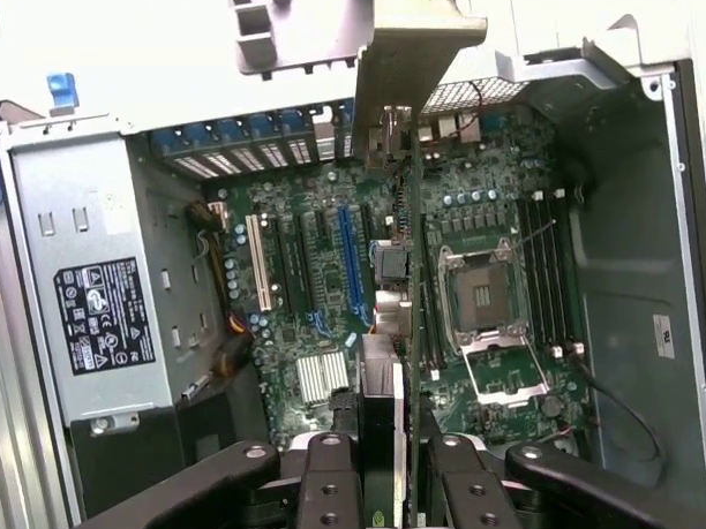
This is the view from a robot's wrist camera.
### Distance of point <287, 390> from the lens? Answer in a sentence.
From the viewpoint of this photo, point <287, 390> is 16.5 inches away.

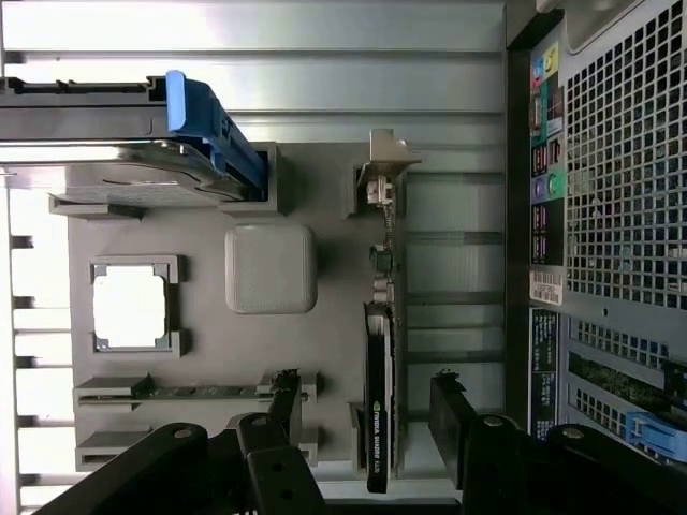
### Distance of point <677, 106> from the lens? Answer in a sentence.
From the viewpoint of this photo, point <677, 106> is 5.9 inches away.

